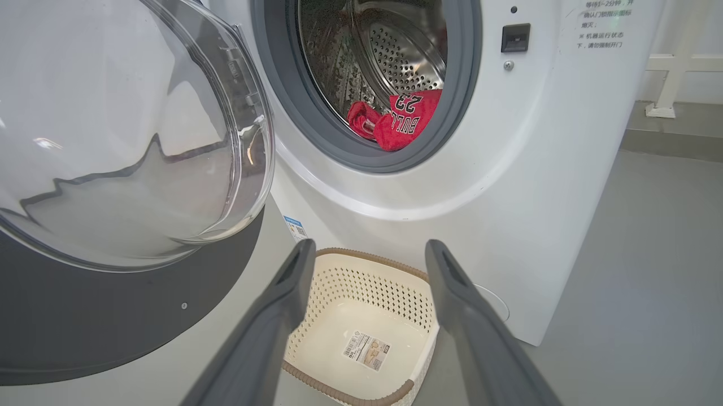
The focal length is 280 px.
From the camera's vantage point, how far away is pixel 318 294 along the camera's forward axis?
0.55 metres

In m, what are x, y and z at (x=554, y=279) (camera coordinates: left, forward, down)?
(-0.235, 0.328, 0.093)

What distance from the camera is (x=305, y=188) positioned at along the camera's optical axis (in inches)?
20.86

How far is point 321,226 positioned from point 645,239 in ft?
2.22

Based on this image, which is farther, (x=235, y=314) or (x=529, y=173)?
(x=235, y=314)

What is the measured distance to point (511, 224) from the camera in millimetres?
319

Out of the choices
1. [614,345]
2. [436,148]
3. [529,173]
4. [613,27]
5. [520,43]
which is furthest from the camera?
[614,345]

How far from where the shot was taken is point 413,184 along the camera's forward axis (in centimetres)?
39.7

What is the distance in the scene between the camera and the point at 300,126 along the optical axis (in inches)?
18.00

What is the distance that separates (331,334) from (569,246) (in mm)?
421

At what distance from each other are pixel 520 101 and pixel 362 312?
45.7 centimetres

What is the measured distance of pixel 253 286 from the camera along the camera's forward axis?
67.2cm

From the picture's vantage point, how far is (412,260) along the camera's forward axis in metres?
0.47

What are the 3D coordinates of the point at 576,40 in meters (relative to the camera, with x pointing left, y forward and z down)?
(-0.159, 0.195, -0.120)

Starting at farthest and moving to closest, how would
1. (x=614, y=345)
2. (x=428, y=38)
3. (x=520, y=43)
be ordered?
(x=428, y=38)
(x=614, y=345)
(x=520, y=43)

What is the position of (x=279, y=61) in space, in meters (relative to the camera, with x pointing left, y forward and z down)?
(0.124, 0.421, -0.218)

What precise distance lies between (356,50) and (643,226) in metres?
0.73

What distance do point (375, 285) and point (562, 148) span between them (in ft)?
1.25

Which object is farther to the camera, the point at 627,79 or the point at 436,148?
the point at 436,148

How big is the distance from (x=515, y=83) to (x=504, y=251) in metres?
0.20

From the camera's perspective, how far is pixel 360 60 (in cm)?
59.6

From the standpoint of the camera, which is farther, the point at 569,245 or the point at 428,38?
the point at 428,38

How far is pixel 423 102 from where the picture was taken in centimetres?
39.2
